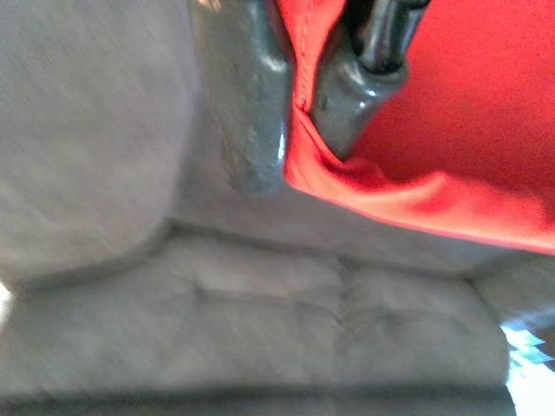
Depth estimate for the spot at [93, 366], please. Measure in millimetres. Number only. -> 581
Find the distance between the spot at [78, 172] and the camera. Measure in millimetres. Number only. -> 394
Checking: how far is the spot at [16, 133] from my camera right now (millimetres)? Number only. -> 330
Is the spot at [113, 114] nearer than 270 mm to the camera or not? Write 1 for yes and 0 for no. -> 0
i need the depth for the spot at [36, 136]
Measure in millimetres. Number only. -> 337
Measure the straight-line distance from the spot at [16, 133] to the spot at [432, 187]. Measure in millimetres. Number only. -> 395
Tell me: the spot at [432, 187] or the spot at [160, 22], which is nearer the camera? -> spot at [432, 187]
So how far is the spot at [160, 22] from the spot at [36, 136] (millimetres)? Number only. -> 173
